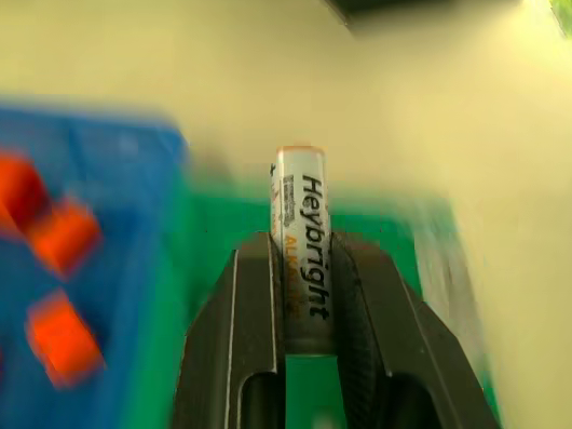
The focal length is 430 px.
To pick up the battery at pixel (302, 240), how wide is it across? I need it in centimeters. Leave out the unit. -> 1.0
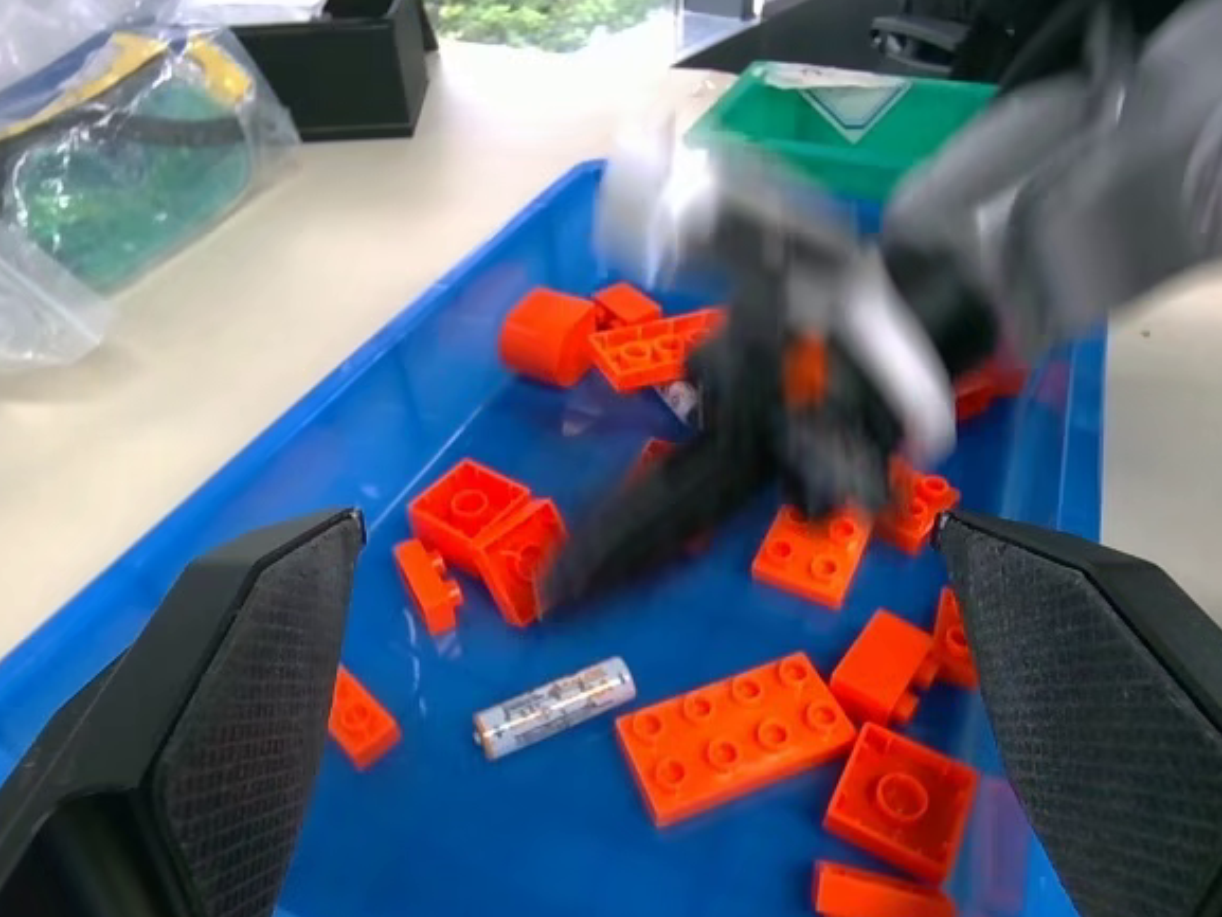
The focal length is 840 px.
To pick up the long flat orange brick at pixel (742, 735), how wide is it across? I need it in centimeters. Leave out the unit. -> 3.0
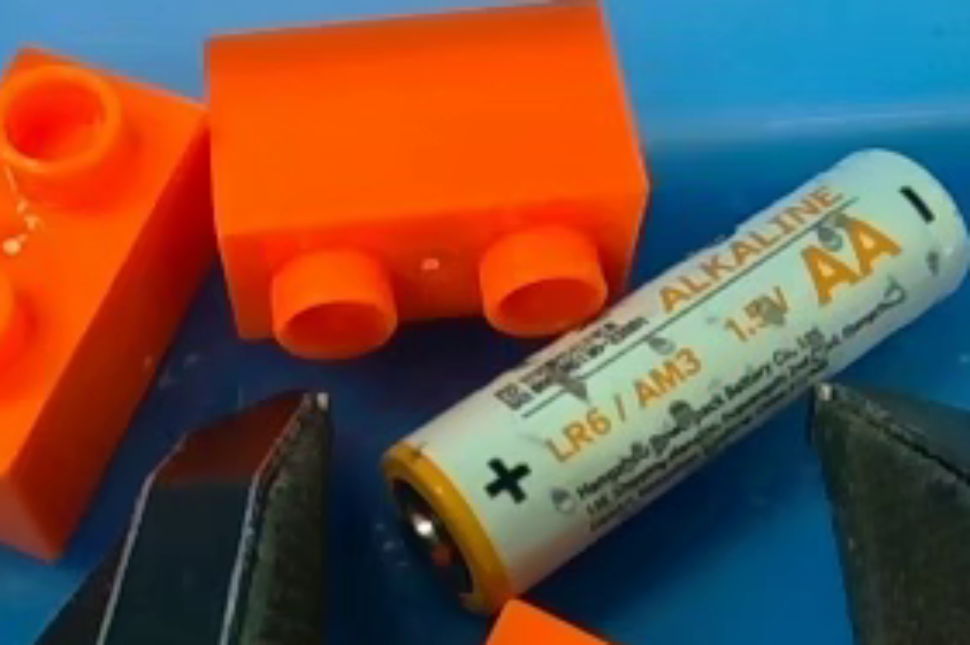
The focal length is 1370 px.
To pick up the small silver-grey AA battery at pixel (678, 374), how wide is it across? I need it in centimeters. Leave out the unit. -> 1.3
